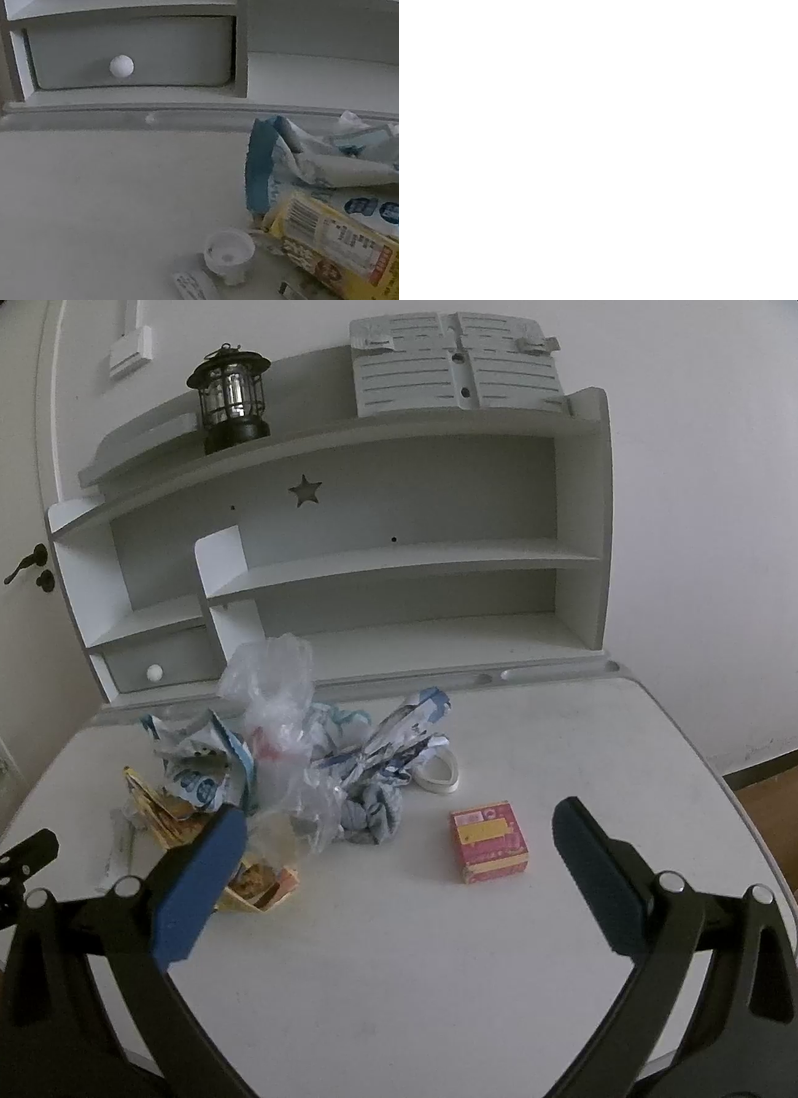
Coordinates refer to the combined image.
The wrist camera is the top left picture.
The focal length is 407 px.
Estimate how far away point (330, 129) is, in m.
0.379
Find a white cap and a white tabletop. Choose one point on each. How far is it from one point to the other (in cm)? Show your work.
White cap: pixel (228, 256), depth ≈ 24.5 cm
White tabletop: pixel (77, 236), depth ≈ 27.6 cm
Offset in the image plane ≈ 10.4 cm
Depth offset = 27.6 − 24.5 = 3.1 cm
Straight-line distance = √(offset in the image plane² + depth offset²) = √(10.4² + 3.1²) = 10.9 cm
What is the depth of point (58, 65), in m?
0.424
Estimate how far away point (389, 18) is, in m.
0.474
